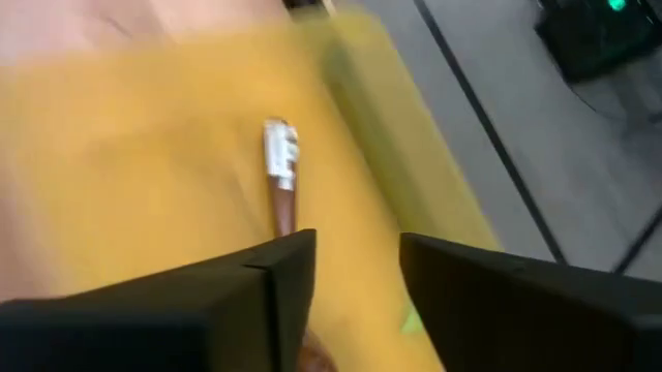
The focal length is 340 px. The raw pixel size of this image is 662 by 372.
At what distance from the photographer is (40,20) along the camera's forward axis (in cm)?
19.2

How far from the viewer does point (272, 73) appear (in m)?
0.245

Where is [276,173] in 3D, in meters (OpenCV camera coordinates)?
(-0.033, -0.009, 0.206)

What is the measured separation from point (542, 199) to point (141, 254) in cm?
193.5

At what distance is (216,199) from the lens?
205 millimetres

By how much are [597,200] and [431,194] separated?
7.339ft

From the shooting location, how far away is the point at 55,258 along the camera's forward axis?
6.52 inches

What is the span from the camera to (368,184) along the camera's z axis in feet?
0.825

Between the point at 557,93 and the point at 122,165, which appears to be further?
the point at 557,93

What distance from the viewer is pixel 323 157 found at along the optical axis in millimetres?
243

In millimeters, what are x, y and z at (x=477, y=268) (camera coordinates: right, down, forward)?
(30, 16, 68)

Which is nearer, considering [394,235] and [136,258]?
[136,258]

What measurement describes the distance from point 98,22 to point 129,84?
0.144 ft

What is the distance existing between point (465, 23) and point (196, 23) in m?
2.001

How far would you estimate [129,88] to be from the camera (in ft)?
0.664

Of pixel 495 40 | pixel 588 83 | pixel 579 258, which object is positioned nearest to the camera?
pixel 579 258

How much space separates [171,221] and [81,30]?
12.8 cm

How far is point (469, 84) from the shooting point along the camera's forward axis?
174.3 centimetres

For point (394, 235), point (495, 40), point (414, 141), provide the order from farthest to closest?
point (495, 40), point (394, 235), point (414, 141)

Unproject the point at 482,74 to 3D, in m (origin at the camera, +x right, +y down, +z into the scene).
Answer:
(0.811, -0.604, 1.790)

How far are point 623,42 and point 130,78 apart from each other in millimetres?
2599

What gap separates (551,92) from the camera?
2024 millimetres

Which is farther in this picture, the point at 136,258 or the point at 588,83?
the point at 588,83
